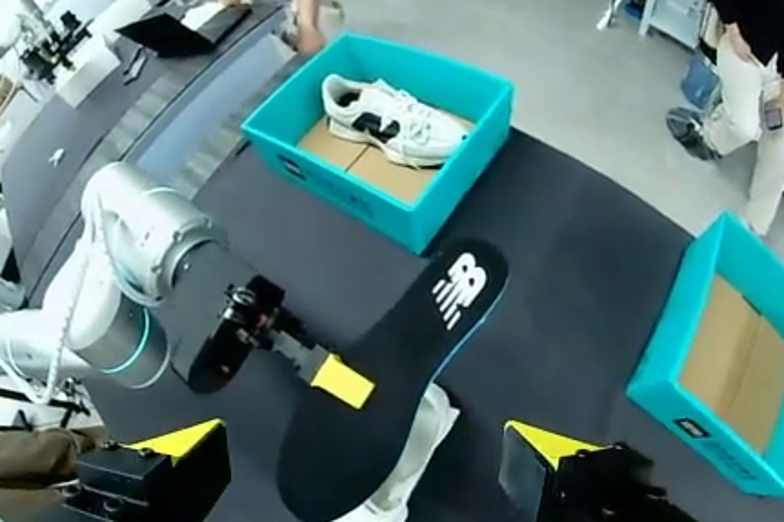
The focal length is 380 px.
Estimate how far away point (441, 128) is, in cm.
60.0
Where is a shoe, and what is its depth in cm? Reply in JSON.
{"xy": [381, 115], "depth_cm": 61.6}
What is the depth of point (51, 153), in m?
1.13
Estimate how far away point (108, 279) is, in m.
0.31
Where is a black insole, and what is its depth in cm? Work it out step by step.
Location: (341, 451)
Edges: (342, 349), (421, 398)
Size in the image = √((421 - 342)² + (398 - 349)²) = 93 px
Real size ≈ 7.0 cm
Distance from the camera = focal length × real size / size in the image = 380 × 7.0 / 93 = 28.6 cm
